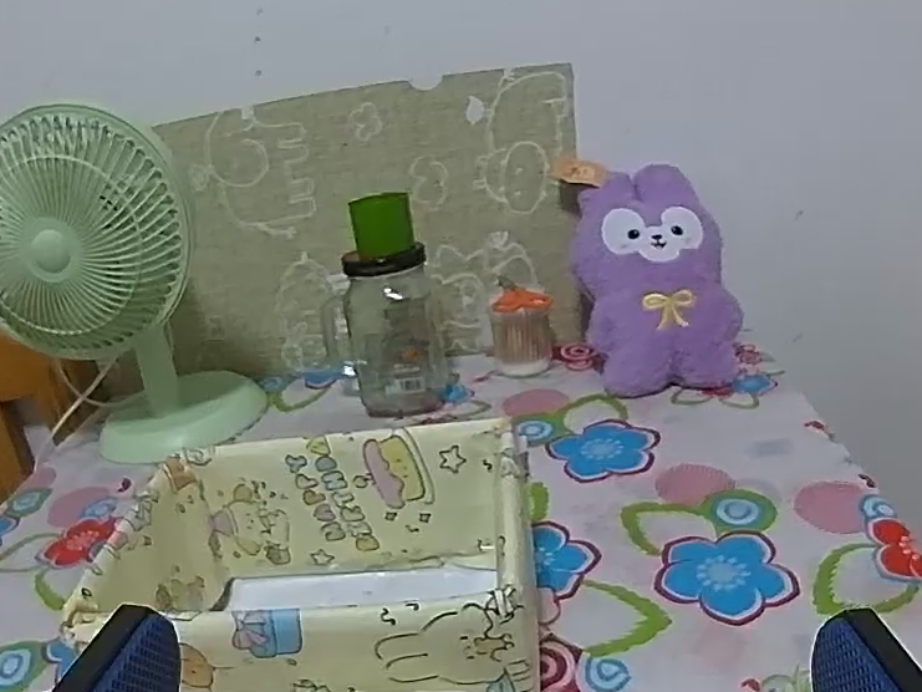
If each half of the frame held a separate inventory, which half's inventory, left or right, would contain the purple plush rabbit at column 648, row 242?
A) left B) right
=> B) right
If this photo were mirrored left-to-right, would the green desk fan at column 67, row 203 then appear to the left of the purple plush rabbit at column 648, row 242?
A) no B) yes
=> A) no
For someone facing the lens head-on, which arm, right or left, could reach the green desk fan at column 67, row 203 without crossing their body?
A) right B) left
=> A) right
